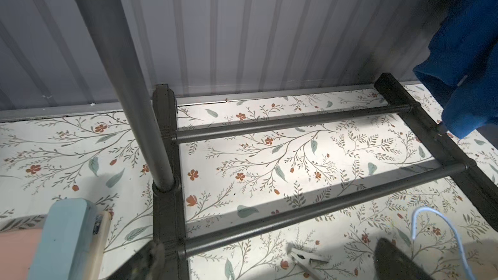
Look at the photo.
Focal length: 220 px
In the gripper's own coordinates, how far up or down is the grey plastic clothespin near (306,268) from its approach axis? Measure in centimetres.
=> down 20.5 cm
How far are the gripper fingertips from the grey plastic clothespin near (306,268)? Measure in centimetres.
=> 24.3 cm
